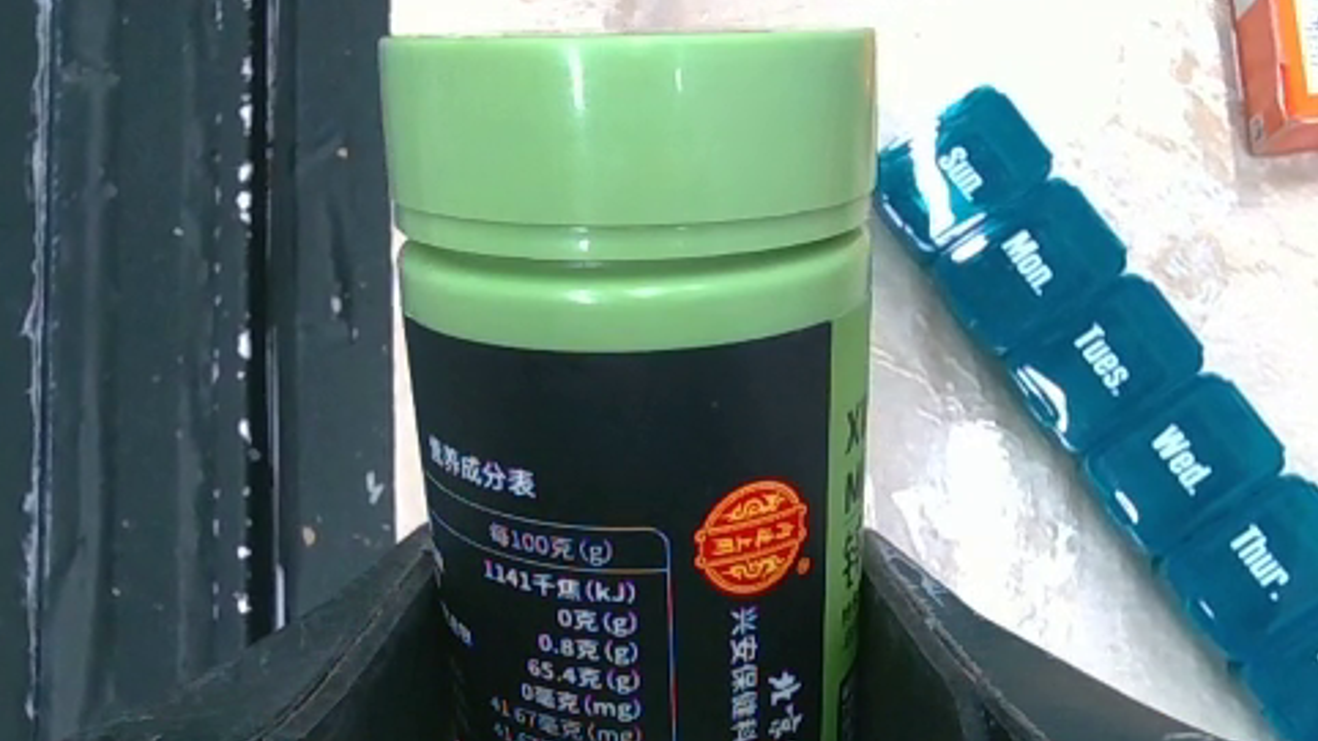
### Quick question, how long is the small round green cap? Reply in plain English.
Around 4.5 centimeters, longest side.

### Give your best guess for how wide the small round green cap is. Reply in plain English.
My estimate is 1.8 centimeters.

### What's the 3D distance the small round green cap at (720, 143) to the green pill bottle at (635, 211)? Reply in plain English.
I get 0.9 centimeters.

